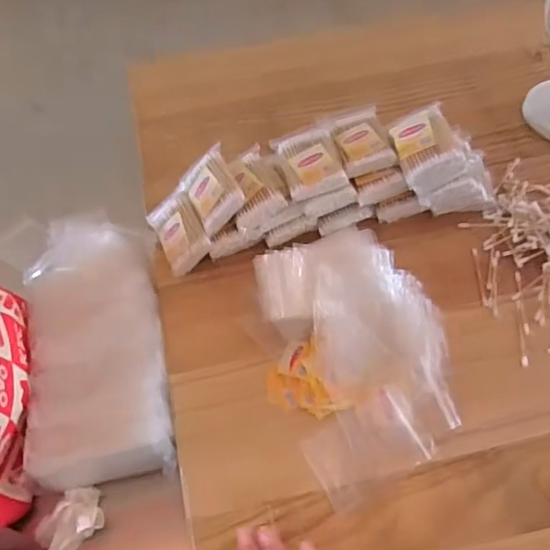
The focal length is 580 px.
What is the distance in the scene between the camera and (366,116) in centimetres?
62.7

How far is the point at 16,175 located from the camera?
2.534ft

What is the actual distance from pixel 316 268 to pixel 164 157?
24.8cm

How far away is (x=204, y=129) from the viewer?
71.1 cm

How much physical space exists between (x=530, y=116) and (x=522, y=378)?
360mm

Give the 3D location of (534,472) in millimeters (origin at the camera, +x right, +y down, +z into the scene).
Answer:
(216, 164, 480)

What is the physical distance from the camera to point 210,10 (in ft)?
5.62

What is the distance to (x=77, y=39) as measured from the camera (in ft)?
5.18

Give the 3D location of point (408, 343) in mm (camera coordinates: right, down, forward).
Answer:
(124, 63, 537)

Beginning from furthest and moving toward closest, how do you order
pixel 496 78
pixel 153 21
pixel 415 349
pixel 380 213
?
pixel 153 21 > pixel 496 78 > pixel 380 213 > pixel 415 349

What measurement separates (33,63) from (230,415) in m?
1.18

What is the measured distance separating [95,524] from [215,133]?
44.8cm

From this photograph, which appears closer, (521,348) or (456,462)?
(456,462)

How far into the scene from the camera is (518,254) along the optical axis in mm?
600

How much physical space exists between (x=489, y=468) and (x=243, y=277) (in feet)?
0.94

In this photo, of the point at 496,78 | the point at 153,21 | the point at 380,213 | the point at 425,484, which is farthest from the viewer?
the point at 153,21

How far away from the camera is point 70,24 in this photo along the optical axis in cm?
166.7

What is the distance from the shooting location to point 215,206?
58.1 cm

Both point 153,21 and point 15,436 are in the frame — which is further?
point 153,21

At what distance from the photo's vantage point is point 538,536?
46.4 centimetres

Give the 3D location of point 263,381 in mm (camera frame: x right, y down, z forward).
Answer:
(-10, 99, 540)

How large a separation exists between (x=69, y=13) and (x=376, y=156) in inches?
58.72

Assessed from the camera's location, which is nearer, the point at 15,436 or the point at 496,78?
the point at 15,436
